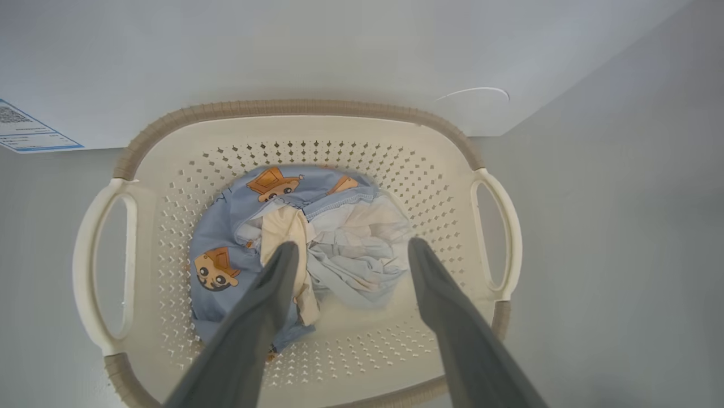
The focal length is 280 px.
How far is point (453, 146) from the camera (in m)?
0.253
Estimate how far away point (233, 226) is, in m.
0.281
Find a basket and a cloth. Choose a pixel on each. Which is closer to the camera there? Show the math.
Basket: pixel (365, 363), depth: about 24.8 cm
Cloth: pixel (358, 233), depth: about 32.6 cm
Comparison: 24.8 < 32.6
Closer to the camera: basket
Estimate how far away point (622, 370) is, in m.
0.371
